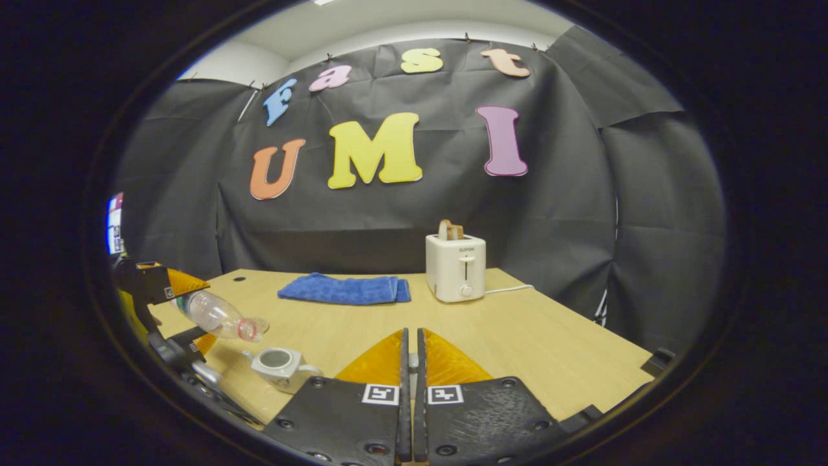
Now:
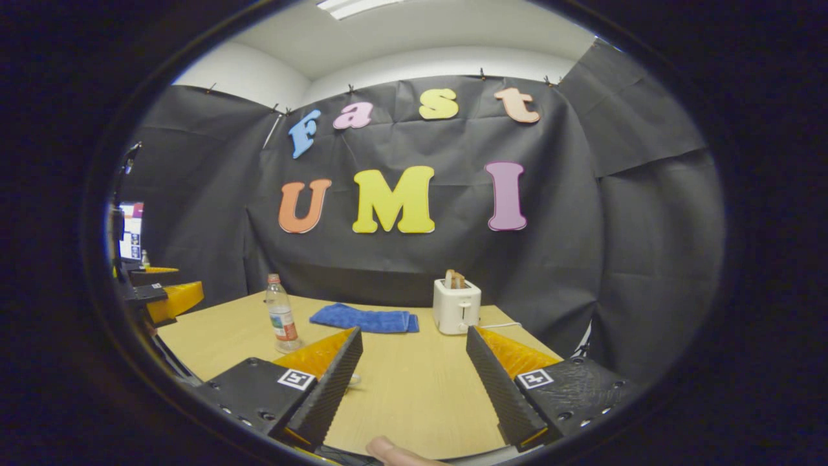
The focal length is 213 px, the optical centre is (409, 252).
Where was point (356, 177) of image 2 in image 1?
[331, 131]
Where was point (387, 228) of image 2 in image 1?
[367, 179]
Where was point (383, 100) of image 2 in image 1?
[363, 62]
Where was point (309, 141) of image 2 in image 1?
[284, 107]
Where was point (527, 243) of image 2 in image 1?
[529, 193]
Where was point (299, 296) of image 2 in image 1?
[273, 271]
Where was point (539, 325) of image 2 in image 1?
[552, 289]
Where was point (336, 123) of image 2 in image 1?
[312, 86]
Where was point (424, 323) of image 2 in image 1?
[416, 289]
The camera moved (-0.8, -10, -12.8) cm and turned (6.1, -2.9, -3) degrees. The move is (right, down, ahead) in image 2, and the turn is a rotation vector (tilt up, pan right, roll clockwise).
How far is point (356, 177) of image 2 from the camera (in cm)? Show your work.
Match in image 1: (331, 131)
Lens distortion: too large to triangulate
Depth by eye ≈ 88.0 cm
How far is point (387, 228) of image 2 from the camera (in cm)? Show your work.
Match in image 1: (367, 179)
Lens distortion: too large to triangulate
Depth by eye ≈ 85.6 cm
